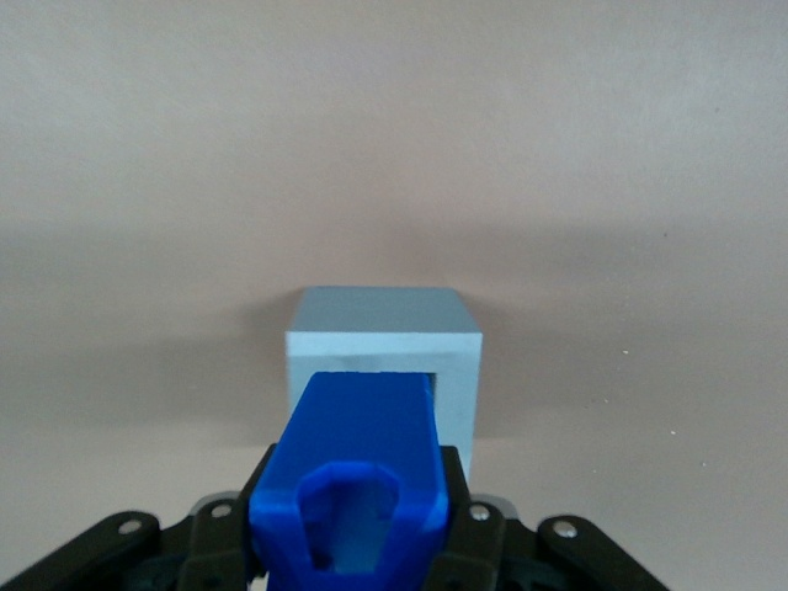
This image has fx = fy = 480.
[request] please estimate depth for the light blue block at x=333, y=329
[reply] 21.9 centimetres from the camera.
